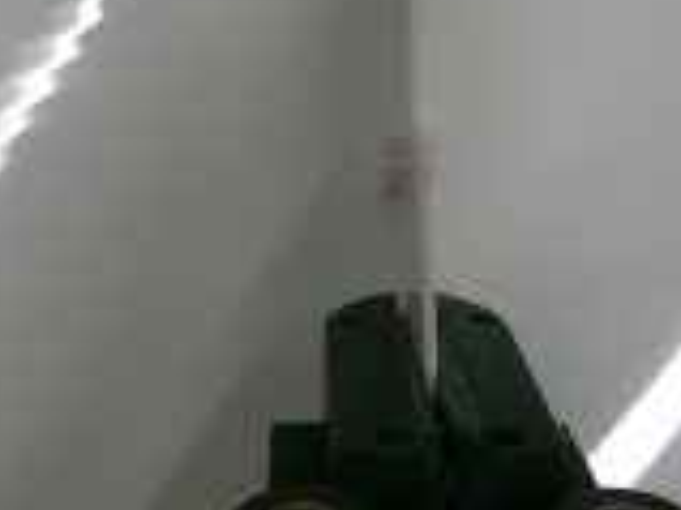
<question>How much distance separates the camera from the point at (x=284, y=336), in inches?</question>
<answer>6.9 in from the camera.</answer>
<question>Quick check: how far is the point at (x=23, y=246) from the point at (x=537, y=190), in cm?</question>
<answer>roughly 10.0 cm</answer>
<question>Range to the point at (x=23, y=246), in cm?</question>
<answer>Approximately 17.9 cm.</answer>
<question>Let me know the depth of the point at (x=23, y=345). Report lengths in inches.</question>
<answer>The depth is 7.0 in.</answer>
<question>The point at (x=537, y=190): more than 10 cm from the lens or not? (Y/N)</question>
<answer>Y</answer>
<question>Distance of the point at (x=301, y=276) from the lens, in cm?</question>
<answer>Approximately 17.8 cm.</answer>
